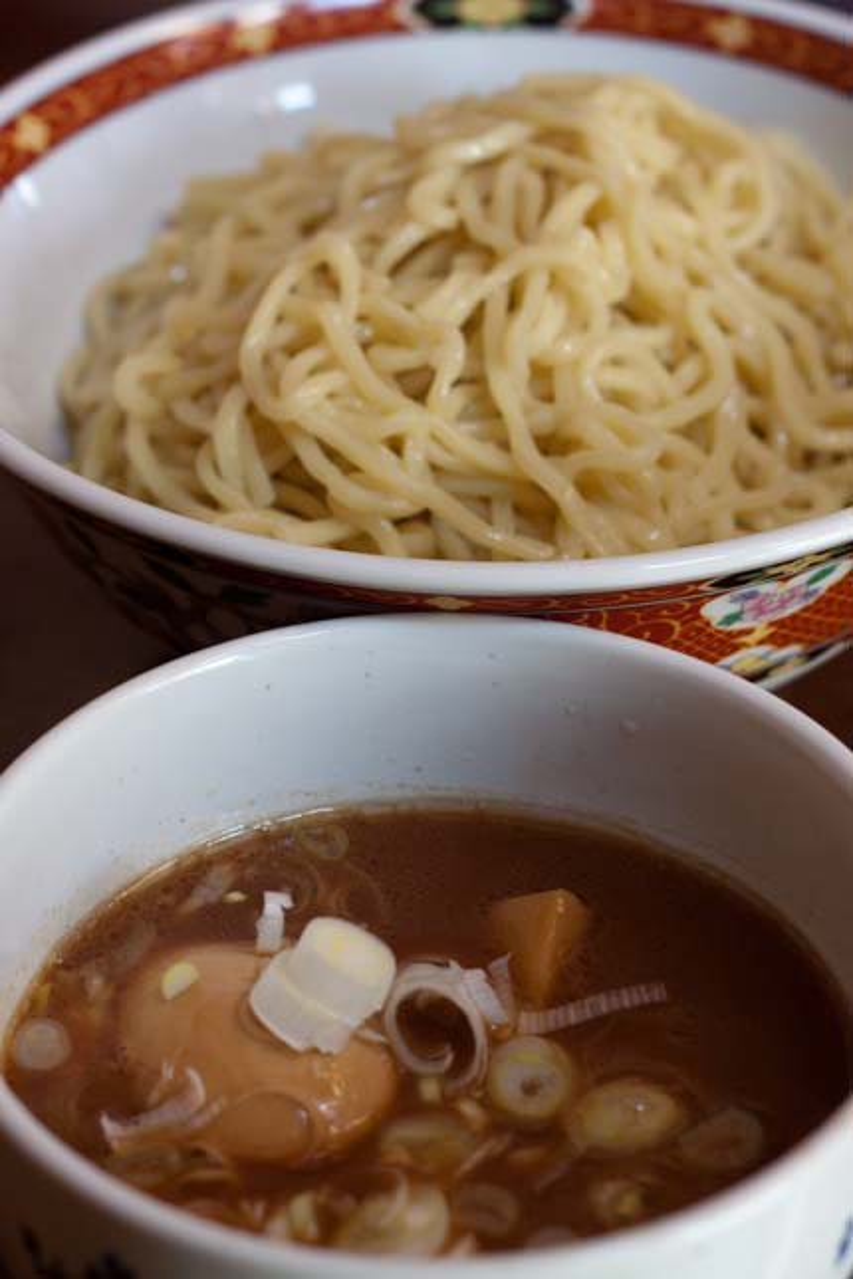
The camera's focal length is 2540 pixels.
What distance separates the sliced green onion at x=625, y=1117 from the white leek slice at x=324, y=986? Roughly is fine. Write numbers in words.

Five centimetres.

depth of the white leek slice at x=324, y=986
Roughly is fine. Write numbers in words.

Thirty-nine centimetres.

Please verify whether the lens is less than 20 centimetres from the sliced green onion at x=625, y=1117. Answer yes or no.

No.

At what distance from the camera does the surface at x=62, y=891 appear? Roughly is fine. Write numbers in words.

Forty centimetres.

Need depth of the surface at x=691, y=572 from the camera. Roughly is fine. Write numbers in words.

Forty-four centimetres.

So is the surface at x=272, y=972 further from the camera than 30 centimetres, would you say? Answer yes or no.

Yes.

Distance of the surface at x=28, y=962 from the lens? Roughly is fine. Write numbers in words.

Thirty-nine centimetres.

